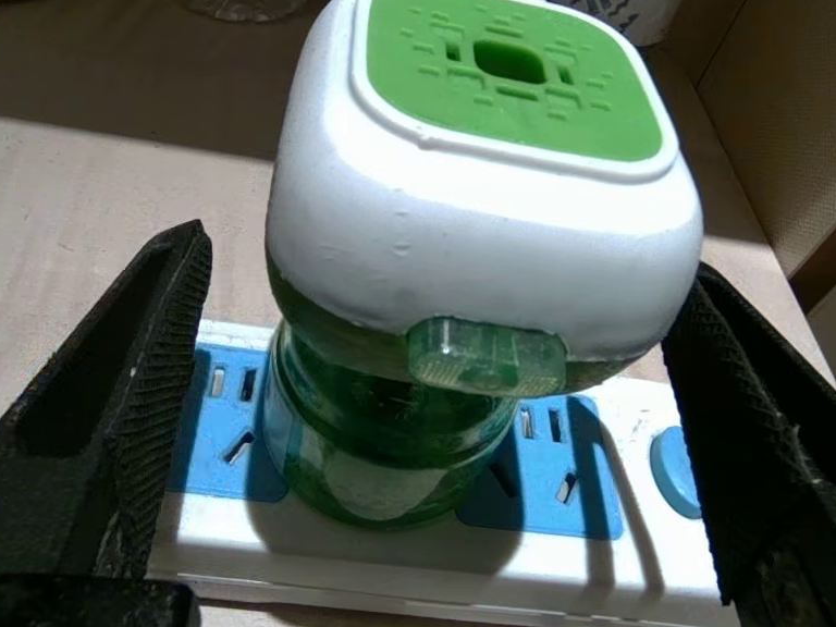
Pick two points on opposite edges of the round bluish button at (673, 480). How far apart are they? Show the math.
True size ≈ 1.7 cm
Edge pixels: (663, 432), (681, 514)
Size in the image = sqrt((681 - 663)^2 + (514 - 432)^2) = 84 px
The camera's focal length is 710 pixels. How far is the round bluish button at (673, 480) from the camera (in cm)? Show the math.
Depth = focal length * true size / size in the image = 710 * 1.7 / 84 = 14.4 cm
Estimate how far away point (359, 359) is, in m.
0.079
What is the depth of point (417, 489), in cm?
11.2
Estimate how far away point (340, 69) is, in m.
0.076
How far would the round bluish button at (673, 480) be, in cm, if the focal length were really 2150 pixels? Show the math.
Depth = focal length * true size / size in the image = 2150 * 1.7 / 84 = 43.5 cm
